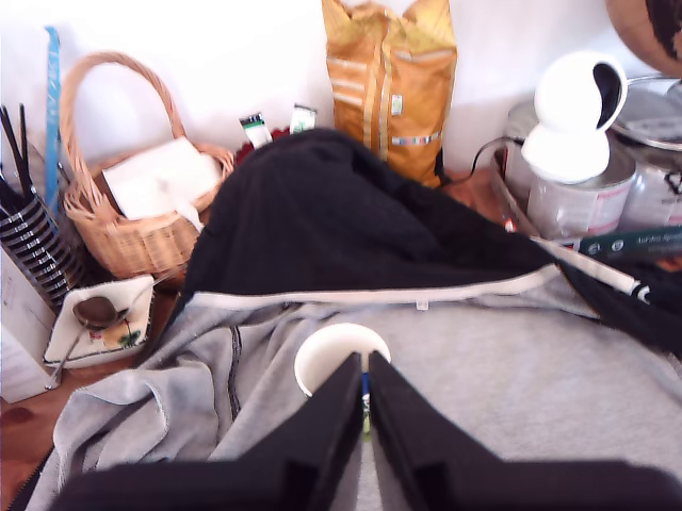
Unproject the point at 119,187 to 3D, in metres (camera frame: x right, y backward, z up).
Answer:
(-0.264, -0.569, 0.078)

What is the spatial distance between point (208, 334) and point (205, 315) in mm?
20

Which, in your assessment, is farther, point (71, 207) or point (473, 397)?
point (71, 207)

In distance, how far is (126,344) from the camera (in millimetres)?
505

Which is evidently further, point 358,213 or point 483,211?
point 483,211

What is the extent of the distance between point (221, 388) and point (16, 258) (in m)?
0.28

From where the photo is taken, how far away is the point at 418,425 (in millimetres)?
90

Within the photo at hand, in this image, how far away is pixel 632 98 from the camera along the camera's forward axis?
1.932 ft

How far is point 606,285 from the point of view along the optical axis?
18.57 inches

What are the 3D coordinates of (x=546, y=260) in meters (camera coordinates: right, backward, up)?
(0.204, -0.492, -0.006)

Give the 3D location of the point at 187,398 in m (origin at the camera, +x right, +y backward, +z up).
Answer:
(-0.140, -0.431, -0.129)

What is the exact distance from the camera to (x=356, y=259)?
0.51 meters

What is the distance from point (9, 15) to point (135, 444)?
0.49 meters

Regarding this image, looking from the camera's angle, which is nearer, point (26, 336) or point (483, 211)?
point (26, 336)

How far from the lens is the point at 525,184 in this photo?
555 mm

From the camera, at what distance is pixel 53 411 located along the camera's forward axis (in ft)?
1.59

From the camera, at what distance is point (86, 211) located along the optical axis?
0.55 meters

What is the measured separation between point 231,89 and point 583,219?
0.45 meters

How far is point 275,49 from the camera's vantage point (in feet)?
1.97

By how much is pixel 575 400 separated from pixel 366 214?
0.26 m

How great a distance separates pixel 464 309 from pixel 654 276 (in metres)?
0.19
